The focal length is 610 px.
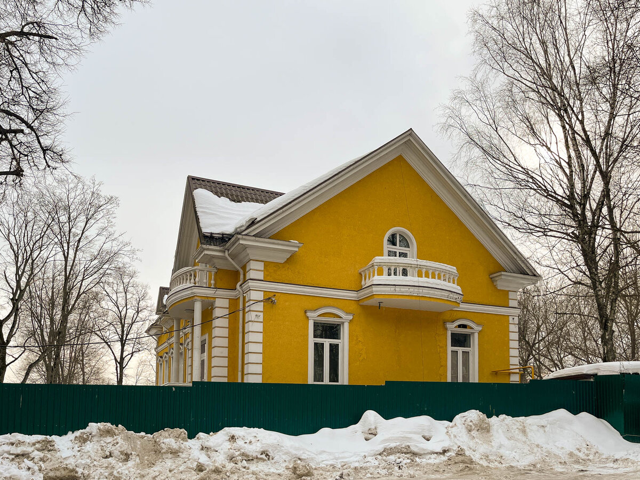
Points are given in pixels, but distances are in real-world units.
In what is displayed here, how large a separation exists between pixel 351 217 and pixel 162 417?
8.65 metres

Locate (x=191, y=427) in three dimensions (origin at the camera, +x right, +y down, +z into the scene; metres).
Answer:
(-2.70, 3.95, 12.93)

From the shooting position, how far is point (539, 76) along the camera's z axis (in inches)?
792

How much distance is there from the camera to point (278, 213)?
56.1 feet

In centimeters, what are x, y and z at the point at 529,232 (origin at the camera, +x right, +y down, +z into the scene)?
(572, -20, 1673)

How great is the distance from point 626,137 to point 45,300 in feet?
103

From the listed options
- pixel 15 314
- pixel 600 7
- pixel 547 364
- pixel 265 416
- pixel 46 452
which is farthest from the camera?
pixel 547 364

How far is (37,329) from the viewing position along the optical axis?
112 feet

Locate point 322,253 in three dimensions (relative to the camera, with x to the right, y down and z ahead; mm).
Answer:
(87, 386, 18141)

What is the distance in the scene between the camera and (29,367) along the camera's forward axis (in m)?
29.9

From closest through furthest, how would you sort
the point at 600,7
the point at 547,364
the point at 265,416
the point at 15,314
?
the point at 600,7 < the point at 265,416 < the point at 15,314 < the point at 547,364

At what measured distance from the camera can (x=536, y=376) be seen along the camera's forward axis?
39.1 meters

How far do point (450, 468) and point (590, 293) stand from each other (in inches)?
215

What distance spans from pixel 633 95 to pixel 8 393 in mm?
11703

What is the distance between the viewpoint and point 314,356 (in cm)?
1752

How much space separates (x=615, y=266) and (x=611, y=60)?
344 centimetres

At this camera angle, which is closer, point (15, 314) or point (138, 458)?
point (138, 458)

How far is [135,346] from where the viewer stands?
42906 mm

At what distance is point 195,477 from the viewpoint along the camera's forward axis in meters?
10.8

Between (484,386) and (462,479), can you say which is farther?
(484,386)

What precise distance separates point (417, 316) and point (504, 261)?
14.1 ft

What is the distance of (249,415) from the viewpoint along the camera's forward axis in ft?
44.5

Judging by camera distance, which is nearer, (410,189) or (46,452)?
(46,452)
